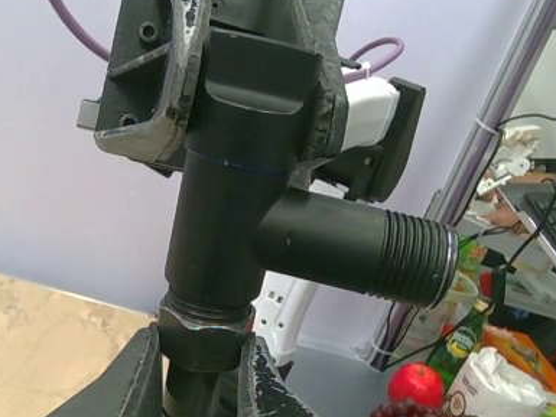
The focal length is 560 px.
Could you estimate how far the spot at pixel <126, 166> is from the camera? About 83.4 centimeters
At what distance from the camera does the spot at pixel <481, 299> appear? About 83.8 centimeters
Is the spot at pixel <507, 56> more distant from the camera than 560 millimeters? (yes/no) Yes
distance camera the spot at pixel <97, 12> About 75.9 centimeters
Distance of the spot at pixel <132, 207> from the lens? About 85.5 centimeters
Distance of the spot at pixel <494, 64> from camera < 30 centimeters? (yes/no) No
